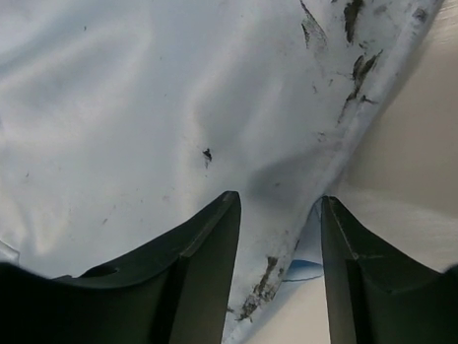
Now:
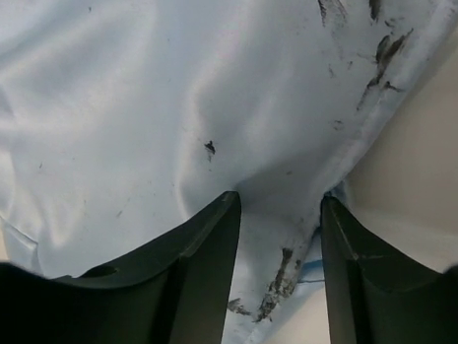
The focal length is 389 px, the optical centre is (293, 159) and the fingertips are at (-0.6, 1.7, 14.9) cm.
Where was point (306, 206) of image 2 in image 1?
[291, 218]
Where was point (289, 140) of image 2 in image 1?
[279, 148]
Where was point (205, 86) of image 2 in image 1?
[203, 99]
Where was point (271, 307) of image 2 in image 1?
[253, 308]
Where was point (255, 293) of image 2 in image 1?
[240, 291]
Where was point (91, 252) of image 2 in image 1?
[74, 260]
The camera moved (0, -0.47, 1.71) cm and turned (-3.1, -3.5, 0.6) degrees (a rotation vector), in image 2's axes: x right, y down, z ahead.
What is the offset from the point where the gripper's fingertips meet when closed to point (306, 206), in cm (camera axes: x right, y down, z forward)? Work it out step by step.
In image 1: (291, 218)
Lens distortion: small
Corrected for the turn = (291, 218) rotated by (3.1, 3.5, -0.6) degrees = (315, 197)
Parallax in x = 315 - 306 = 9 px, too small to triangulate
Depth by eye ≈ 14.6 cm
Right of the camera = (x - centre x) × depth / focal length = (306 - 293) × 14.6 / 389 = 0.5 cm
Down from the camera = (y - centre y) × depth / focal length = (206 - 159) × 14.6 / 389 = 1.8 cm
From the fingertips = (right, down, depth) - fingertips = (0.5, 1.8, 14.6) - (-0.6, 1.7, 14.9) = (1.1, 0.1, -0.3) cm
If I closed now, would that point be between the fingertips? yes
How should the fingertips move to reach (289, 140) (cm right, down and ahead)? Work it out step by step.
In image 1: (279, 148)
Lens distortion: too large to triangulate
Depth by eye ≈ 13.3 cm
Right of the camera = (x - centre x) × depth / focal length = (289 - 293) × 13.3 / 389 = -0.1 cm
Down from the camera = (y - centre y) × depth / focal length = (140 - 159) × 13.3 / 389 = -0.6 cm
From the fingertips = (right, down, depth) - fingertips = (-0.1, -0.6, 13.3) - (-0.6, 1.7, 14.9) = (0.5, -2.3, -1.6) cm
If I closed now, would that point be between the fingertips? no
